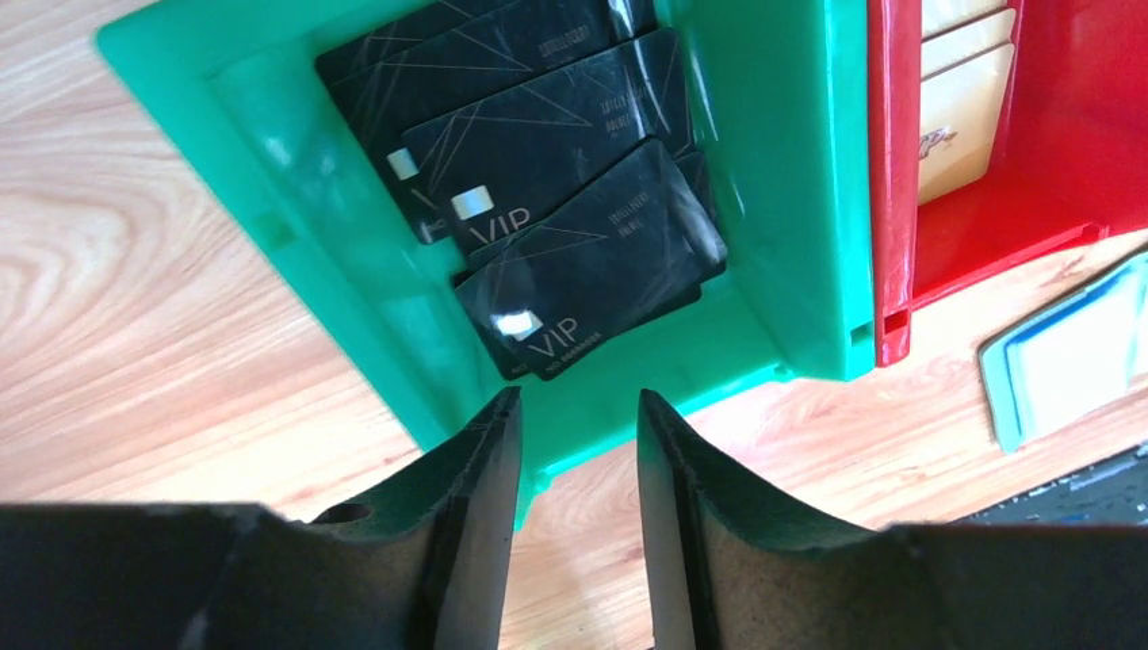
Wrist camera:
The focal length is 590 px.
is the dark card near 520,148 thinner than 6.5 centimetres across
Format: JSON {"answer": true}
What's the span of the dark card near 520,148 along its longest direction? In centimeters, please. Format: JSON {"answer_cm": 8.5}
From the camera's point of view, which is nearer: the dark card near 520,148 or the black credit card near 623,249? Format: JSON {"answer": "dark card"}
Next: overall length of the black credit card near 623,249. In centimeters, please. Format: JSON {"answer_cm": 8.7}
